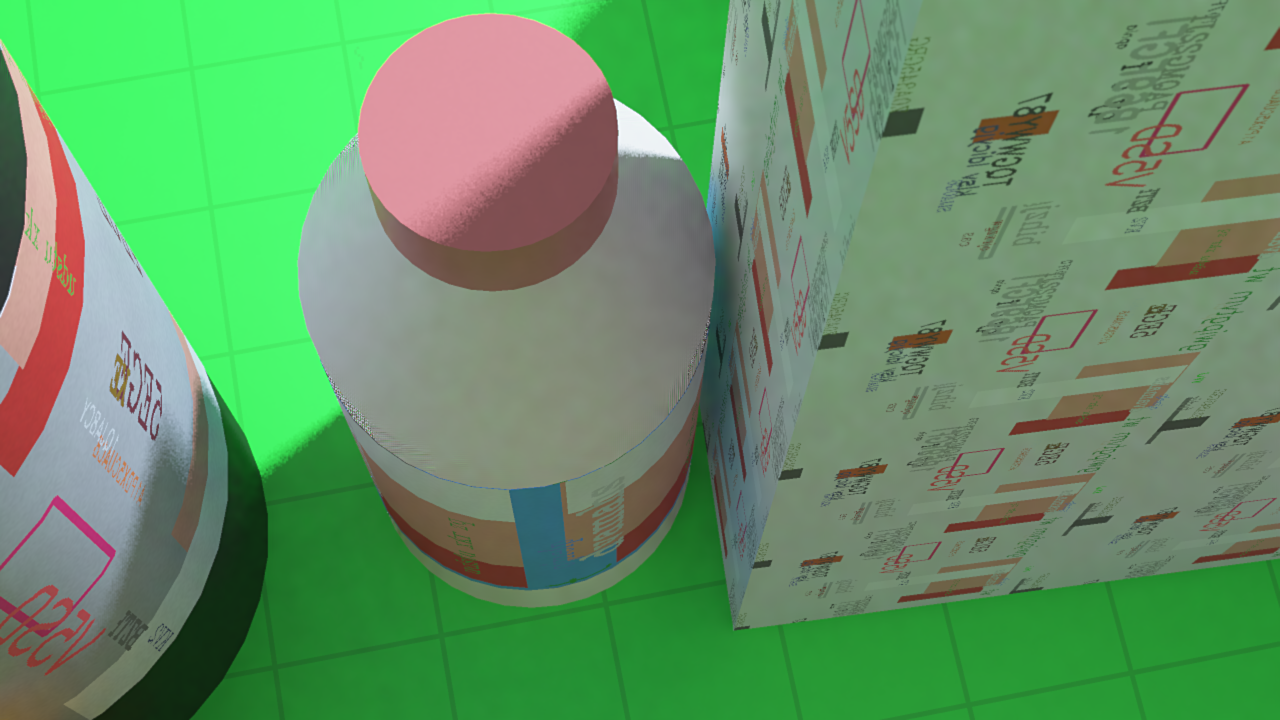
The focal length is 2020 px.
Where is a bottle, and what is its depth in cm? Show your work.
Position in the image: (512, 310)
Opposite edges: (333, 389), (710, 223)
Apparent size = √((710 - 333)² + (389 - 223)²) = 412 px
Real size ≈ 5.5 cm
Depth = focal length · real size / apparent size = 2020 · 5.5 / 412 = 27.0 cm
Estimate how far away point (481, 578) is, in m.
0.34
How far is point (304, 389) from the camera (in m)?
0.37
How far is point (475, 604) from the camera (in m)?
0.35
